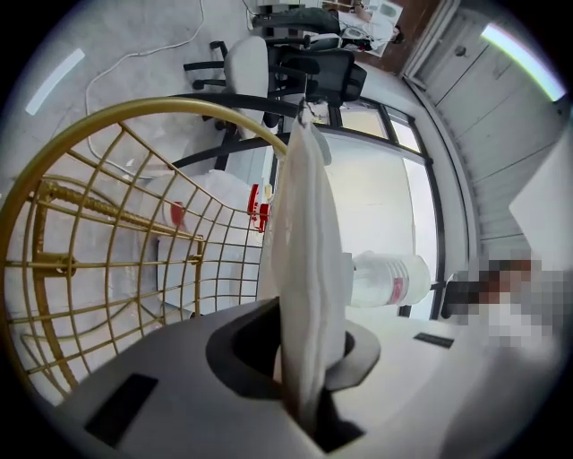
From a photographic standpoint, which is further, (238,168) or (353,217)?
(353,217)

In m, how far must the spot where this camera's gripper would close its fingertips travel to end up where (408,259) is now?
0.678

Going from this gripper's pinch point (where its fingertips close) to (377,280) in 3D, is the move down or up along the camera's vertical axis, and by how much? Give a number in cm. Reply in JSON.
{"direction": "down", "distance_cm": 14.9}

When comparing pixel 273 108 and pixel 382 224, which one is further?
pixel 382 224

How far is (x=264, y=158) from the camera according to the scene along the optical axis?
0.850m

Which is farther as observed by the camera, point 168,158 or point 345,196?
point 345,196

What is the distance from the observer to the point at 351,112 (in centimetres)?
139.9

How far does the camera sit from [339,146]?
126.3 cm

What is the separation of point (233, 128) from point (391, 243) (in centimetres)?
172.8

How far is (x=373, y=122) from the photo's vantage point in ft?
4.485

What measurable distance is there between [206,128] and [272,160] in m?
0.606

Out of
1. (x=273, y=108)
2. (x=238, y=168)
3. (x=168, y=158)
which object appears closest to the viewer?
(x=273, y=108)

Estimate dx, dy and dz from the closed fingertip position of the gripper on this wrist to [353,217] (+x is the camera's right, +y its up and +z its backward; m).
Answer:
(0.595, 0.165, -1.028)

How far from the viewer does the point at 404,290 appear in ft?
1.429

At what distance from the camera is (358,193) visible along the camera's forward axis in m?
1.174

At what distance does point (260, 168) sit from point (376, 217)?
43.38 inches

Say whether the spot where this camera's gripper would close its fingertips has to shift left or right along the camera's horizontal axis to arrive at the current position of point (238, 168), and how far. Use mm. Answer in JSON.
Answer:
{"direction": "left", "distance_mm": 326}

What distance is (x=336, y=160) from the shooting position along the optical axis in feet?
4.036

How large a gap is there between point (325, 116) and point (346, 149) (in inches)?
20.90

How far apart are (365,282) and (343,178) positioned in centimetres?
103.4

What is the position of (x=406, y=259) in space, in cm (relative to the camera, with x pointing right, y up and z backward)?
(55.0, -13.6, -49.2)

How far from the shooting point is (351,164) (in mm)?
1226

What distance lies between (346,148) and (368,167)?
1.007 feet

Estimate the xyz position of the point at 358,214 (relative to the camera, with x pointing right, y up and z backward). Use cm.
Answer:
(66.1, 13.8, -114.1)

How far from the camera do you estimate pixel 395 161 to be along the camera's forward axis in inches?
48.96

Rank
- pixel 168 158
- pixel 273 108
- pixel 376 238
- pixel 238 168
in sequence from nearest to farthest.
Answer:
1. pixel 273 108
2. pixel 168 158
3. pixel 238 168
4. pixel 376 238

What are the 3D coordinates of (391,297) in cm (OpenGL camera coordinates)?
(43.9, -28.0, -44.3)
